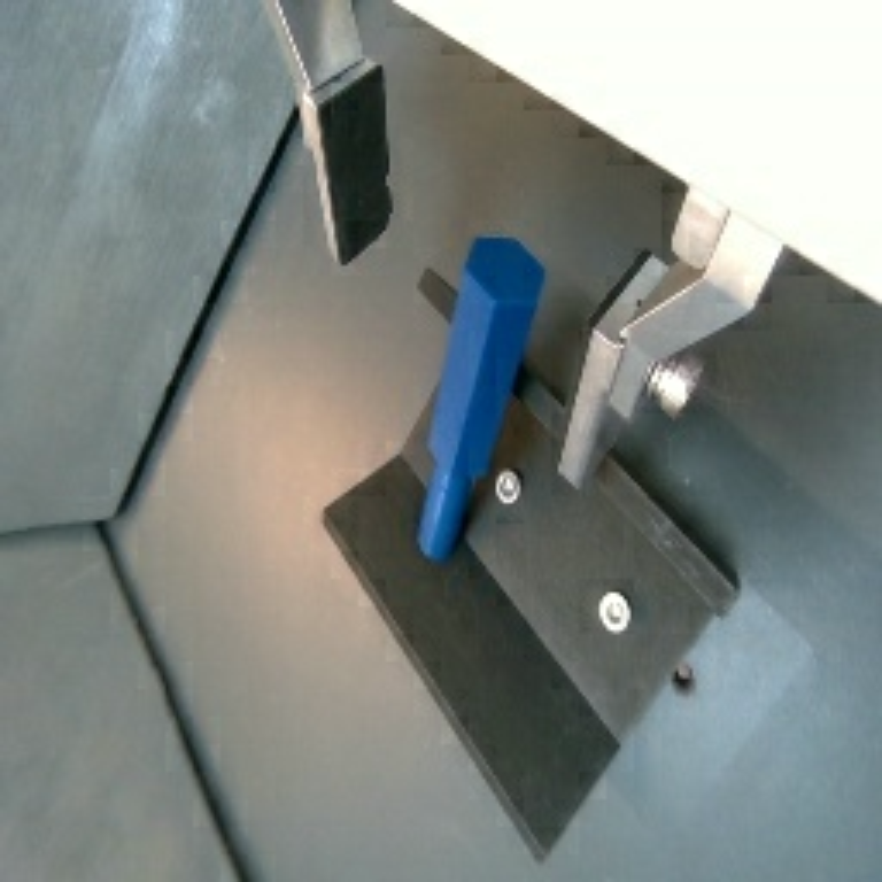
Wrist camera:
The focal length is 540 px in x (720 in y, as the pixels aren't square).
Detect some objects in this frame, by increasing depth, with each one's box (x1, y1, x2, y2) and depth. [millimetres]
- blue plastic peg: [417, 238, 544, 562], 133 mm
- black metal bracket: [324, 365, 737, 858], 195 mm

